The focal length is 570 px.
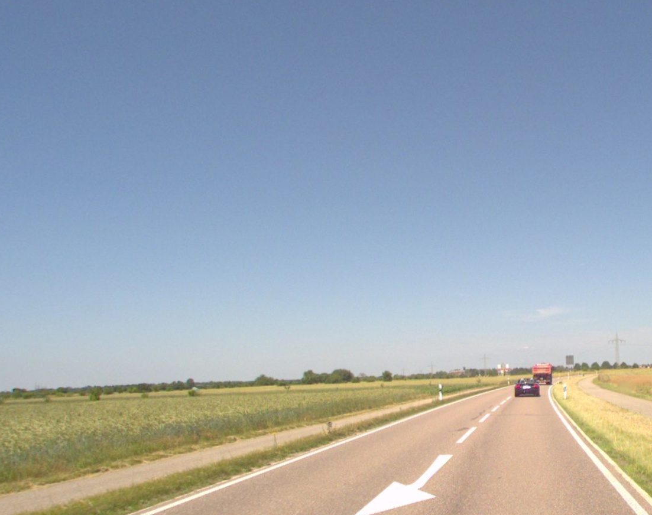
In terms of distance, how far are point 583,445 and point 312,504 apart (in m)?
6.76

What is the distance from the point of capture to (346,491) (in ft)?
24.6

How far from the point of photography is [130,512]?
293 inches

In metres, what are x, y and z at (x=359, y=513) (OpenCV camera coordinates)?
(0.33, 2.77, 6.21)

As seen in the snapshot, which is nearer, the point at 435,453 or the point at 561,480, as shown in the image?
the point at 561,480

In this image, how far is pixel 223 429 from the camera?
76.5ft

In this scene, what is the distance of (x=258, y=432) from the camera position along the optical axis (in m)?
23.9

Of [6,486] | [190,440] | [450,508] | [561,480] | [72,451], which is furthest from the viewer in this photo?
[190,440]

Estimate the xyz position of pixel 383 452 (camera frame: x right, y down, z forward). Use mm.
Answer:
(1103, 3820, 11404)

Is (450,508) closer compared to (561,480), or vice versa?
(450,508)

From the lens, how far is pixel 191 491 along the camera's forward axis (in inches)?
330

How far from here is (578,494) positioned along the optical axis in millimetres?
6252

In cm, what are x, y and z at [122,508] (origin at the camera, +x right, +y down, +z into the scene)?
(-239, 303, 762)

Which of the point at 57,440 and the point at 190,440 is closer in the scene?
the point at 57,440

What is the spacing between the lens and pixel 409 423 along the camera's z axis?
18.2m

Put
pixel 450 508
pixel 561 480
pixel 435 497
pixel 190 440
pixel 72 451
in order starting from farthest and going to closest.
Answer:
pixel 190 440 > pixel 72 451 > pixel 561 480 > pixel 435 497 > pixel 450 508

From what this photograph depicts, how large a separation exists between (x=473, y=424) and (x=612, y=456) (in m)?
7.59

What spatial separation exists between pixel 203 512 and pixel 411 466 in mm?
3642

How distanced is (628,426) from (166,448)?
14.4 meters

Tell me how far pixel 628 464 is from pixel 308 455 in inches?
244

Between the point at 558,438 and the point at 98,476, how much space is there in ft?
36.0

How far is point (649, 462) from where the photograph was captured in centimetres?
777

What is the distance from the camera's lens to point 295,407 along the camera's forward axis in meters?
29.9
